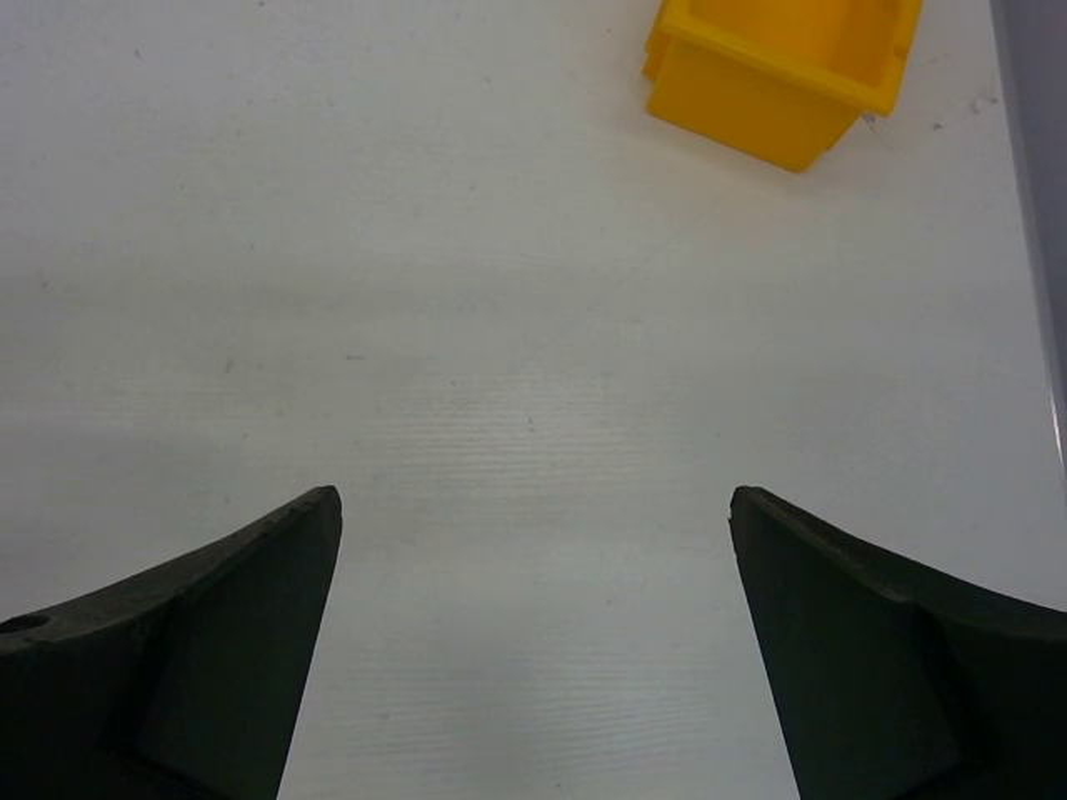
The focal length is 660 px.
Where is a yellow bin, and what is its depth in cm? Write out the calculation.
Location: (772, 79)
Edge pixels: (654, 85), (899, 85)
Size in the image = 899 - 654 = 245 px
Physical size ≈ 12.0 cm
Depth = focal length × physical size / size in the image = 660 × 12.0 / 245 = 32.3 cm
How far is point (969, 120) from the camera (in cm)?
39.7
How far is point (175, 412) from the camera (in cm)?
31.9
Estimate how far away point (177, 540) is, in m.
0.31
